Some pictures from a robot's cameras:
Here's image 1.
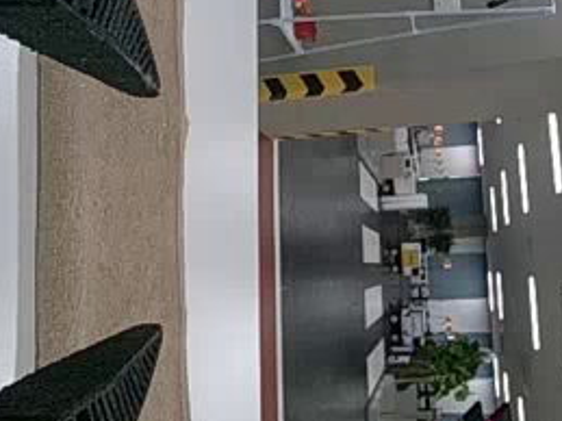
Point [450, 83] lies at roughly 7 ft from the camera.
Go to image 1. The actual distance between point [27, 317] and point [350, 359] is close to 18 ft.
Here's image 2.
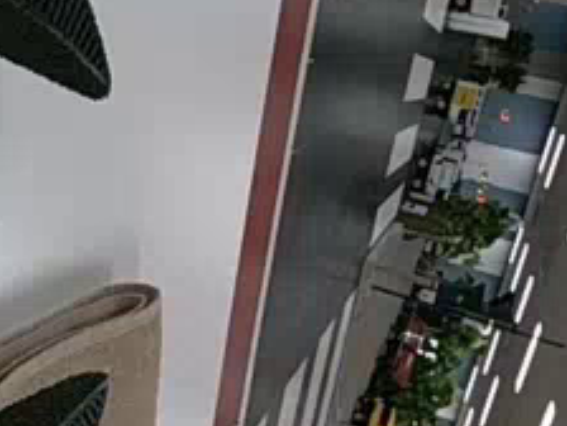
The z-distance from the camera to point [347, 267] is 19 ft.
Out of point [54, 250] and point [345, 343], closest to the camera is point [54, 250].
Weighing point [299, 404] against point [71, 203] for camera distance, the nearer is point [71, 203].
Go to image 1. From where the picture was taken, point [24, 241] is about 1 ft away.
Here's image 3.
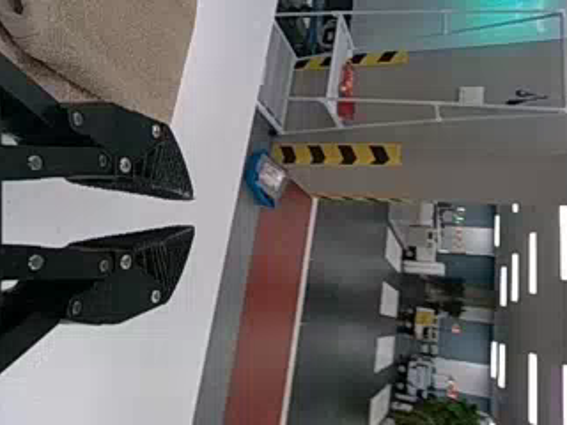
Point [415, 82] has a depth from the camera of 7 ft.
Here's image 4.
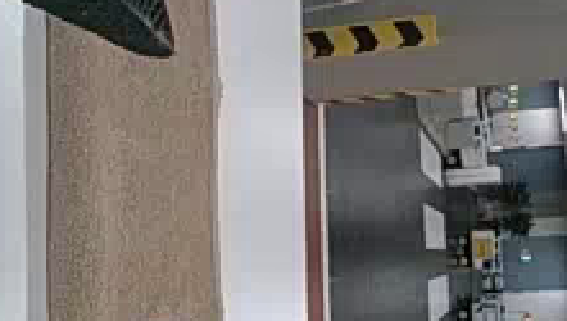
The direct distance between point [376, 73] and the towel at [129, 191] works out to 8 ft.
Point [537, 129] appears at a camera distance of 26 ft.
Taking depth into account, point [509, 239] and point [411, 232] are 10 ft apart.
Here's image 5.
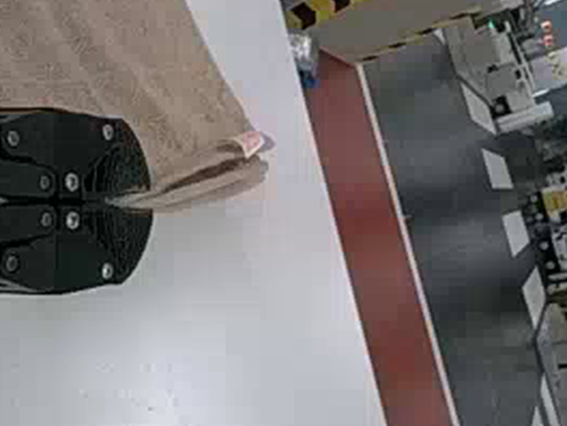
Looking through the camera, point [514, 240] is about 20 ft away.
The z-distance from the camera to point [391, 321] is 8 ft.
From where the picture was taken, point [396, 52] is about 13 ft away.
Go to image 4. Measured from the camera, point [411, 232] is 19 ft away.
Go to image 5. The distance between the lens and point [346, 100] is 9 ft.
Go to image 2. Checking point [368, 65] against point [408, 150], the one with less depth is point [368, 65].
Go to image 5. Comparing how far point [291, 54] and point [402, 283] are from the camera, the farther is point [402, 283].
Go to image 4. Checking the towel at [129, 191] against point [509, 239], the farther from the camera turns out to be point [509, 239].
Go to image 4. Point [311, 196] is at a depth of 10 ft.
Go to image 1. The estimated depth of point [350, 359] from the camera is 18 ft.
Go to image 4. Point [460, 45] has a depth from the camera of 7 ft.
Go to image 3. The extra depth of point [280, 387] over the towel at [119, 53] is 8 ft.
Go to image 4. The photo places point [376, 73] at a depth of 9 ft.
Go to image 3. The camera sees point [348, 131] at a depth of 7 ft.
